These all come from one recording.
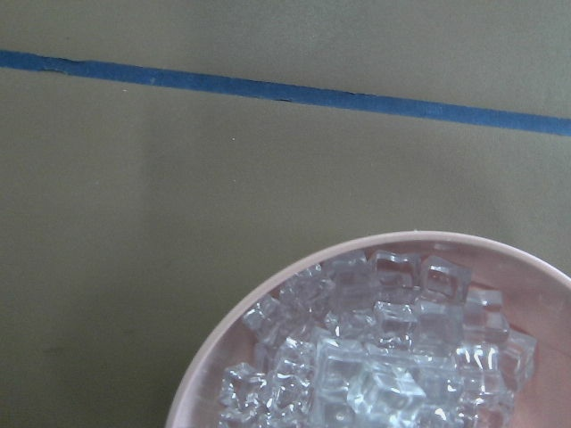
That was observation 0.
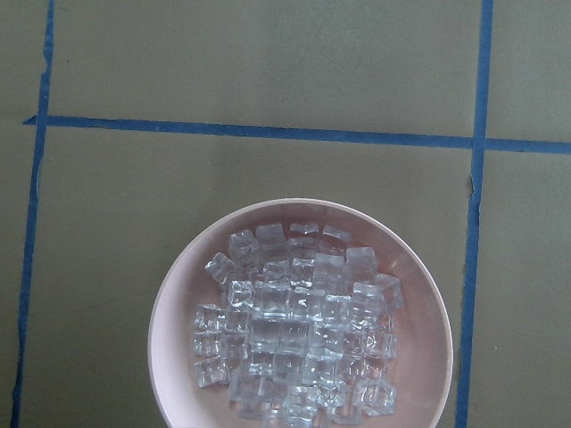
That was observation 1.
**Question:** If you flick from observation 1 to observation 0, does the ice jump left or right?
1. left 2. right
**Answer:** 2.

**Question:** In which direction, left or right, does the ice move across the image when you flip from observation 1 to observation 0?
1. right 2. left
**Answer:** 1.

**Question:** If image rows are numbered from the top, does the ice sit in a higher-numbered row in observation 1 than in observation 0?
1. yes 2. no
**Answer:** 1.

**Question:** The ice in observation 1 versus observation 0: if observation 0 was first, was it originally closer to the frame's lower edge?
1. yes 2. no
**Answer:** 2.

